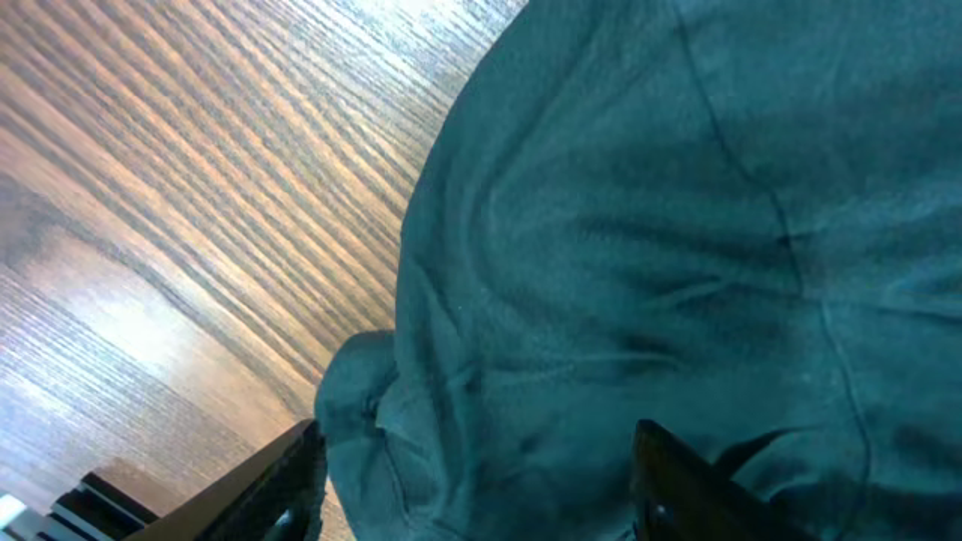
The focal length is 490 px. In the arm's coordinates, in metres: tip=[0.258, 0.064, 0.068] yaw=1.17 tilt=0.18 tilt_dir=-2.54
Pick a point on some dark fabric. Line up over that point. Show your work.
Dark fabric: pixel (683, 242)
Going straight down, the gripper lands at: (514, 291)
Offset right in the picture ≈ 0.052 m
Offset up in the picture ≈ 0.020 m
Picture right, in the arm's axes = (cos(yaw), sin(yaw)) = (cos(1.17), sin(1.17)) = (0.390, 0.921)
Picture up, in the arm's axes = (-sin(yaw), cos(yaw)) = (-0.921, 0.390)
Move = offset right · picture right + offset up · picture up = 0.052 · (0.390, 0.921) + 0.020 · (-0.921, 0.390) = (0.002, 0.056) m
New position = tip + move = (0.258, 0.064) + (0.002, 0.056) = (0.260, 0.120) m
Length of the move = √(0.002² + 0.056²) = 0.056 m
Lined up before moving (within 0.02 m)? 0.056 ≥ 0.02, so no
